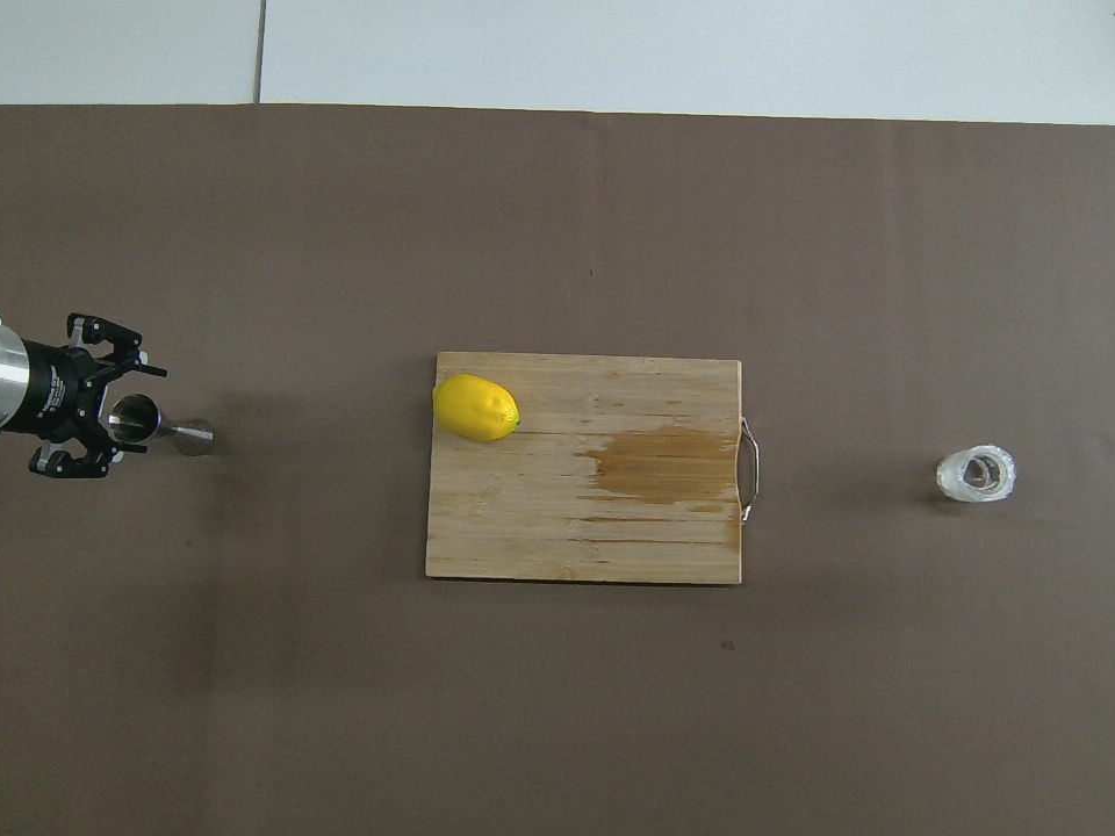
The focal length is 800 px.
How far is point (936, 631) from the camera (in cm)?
85.4
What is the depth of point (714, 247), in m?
0.907
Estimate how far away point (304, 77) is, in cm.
93.3
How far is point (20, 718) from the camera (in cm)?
81.9
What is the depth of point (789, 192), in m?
0.924
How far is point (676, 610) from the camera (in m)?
0.853
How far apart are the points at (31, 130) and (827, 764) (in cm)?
114.0
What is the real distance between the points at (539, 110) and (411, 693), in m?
0.668
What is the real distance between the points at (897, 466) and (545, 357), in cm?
40.9
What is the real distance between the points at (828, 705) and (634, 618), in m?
0.225
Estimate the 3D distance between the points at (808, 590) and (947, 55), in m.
0.656
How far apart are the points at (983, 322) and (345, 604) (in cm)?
77.0
